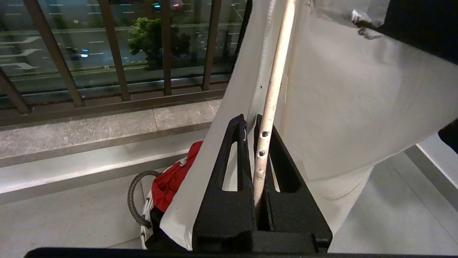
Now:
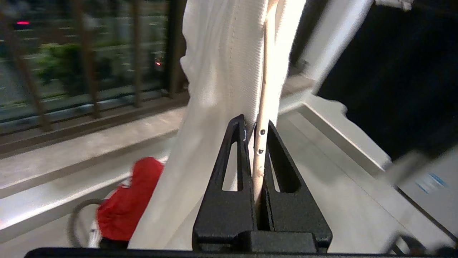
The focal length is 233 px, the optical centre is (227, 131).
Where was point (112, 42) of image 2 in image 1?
[193, 20]
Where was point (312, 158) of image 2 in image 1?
[382, 173]
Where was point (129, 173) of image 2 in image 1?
[187, 151]
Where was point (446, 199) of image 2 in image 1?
out of view
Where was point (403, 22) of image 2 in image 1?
out of view
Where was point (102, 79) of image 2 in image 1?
[178, 57]
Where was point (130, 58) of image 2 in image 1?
[206, 37]
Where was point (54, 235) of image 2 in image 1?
[120, 190]
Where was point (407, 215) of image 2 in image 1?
out of view
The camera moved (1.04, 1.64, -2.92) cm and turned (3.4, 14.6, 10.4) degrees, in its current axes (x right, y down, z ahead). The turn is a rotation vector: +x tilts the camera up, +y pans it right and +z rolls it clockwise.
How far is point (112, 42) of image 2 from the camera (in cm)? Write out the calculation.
Same point in image 1: (193, 20)
Lens distortion: small
Corrected for the turn = (193, 20) rotated by (-3.4, -14.6, -10.4) degrees = (111, 42)
Disparity in x = 111 − 112 = -1 px, too small to triangulate
Depth ≈ 63.2 cm
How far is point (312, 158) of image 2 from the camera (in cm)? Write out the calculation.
Same point in image 1: (382, 173)
Lens distortion: small
Corrected for the turn = (382, 173) rotated by (-3.4, -14.6, -10.4) degrees = (314, 161)
Disparity in y = 161 − 158 = 3 px, too small to triangulate
Depth ≈ 132.1 cm
